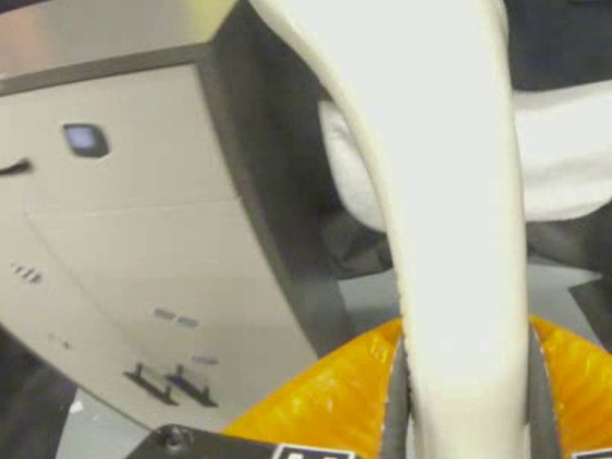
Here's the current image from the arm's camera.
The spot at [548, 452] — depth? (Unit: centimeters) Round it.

The depth is 8 centimeters.

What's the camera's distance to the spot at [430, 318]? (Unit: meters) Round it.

About 0.11 meters.

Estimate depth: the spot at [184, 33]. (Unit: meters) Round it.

0.35 meters, roughly.

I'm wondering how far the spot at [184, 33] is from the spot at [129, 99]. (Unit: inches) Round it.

It comes to 3 inches.

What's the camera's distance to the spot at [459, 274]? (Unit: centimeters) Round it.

Roughly 11 centimeters from the viewpoint.

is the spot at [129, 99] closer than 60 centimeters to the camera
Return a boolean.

true

